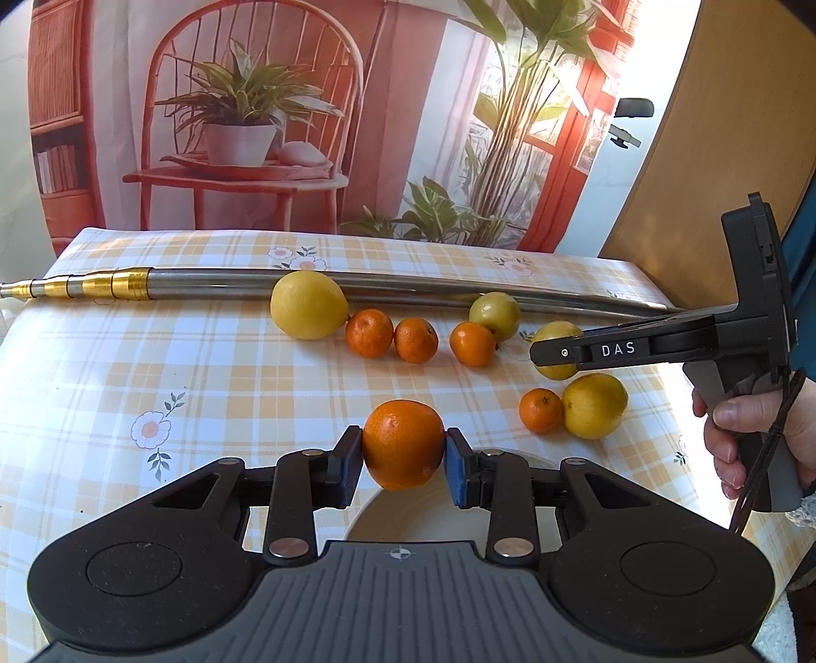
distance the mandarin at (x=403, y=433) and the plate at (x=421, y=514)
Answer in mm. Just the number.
98
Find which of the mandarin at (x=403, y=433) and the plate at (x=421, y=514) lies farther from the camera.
plate
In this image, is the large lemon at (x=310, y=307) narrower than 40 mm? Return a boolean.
false
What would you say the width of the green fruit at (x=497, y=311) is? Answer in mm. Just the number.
45
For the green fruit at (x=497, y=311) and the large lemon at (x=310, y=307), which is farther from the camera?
green fruit
